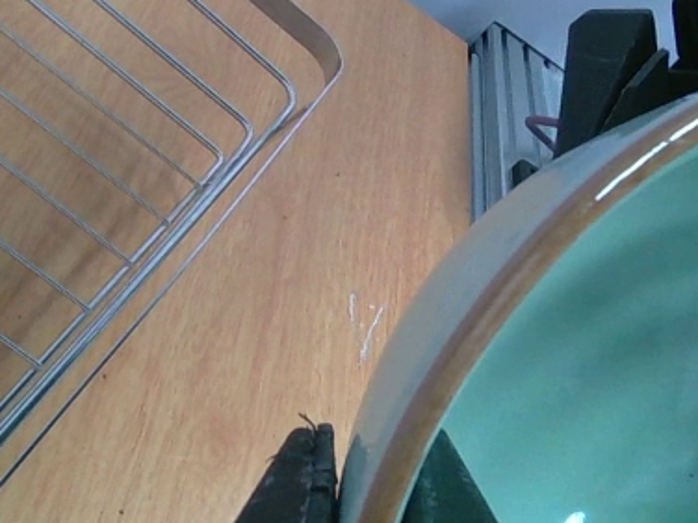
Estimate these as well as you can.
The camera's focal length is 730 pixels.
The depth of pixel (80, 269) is 12.7 inches.
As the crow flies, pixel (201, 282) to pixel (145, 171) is 2.6 inches.
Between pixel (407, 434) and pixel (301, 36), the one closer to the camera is pixel (407, 434).
